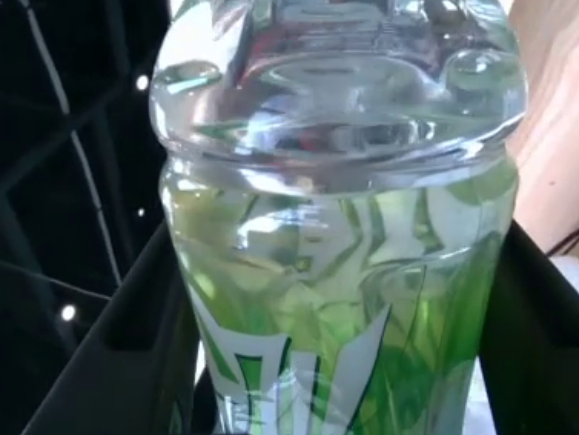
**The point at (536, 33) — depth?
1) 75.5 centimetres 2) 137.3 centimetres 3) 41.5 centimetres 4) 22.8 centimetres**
3

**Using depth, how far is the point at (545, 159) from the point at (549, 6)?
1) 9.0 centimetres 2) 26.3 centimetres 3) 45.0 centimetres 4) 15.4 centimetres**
4

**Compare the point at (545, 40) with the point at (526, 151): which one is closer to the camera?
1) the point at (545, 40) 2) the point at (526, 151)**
1

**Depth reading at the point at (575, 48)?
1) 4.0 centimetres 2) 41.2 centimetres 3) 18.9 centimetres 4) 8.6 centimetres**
2

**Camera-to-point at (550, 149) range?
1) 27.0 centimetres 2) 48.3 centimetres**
2

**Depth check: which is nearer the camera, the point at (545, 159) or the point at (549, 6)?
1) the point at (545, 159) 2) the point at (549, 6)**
2

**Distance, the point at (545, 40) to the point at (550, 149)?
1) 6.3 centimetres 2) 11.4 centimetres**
2

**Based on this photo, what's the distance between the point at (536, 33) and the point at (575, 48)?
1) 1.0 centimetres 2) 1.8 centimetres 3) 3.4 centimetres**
3

